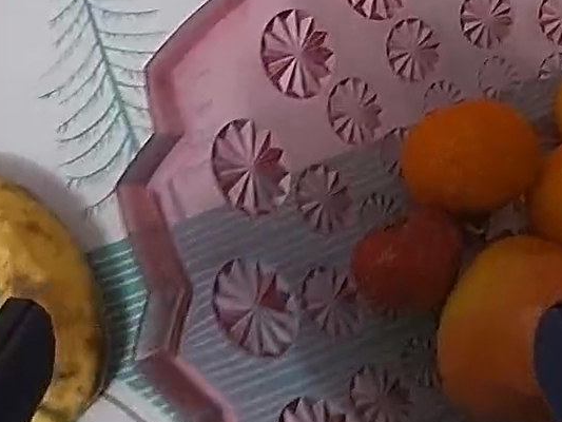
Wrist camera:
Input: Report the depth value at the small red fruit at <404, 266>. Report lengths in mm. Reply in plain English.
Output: From where the picture was taken, the small red fruit at <404, 266> is about 184 millimeters away.
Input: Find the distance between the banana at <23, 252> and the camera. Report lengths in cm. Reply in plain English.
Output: The banana at <23, 252> sits 20.1 centimeters from the camera.
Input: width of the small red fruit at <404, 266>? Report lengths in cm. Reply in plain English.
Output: The breadth of the small red fruit at <404, 266> is about 3.2 centimeters.
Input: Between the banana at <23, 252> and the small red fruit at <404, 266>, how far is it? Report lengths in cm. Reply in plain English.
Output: A straight line from the small red fruit at <404, 266> to the banana at <23, 252> would be 12.3 centimeters long.
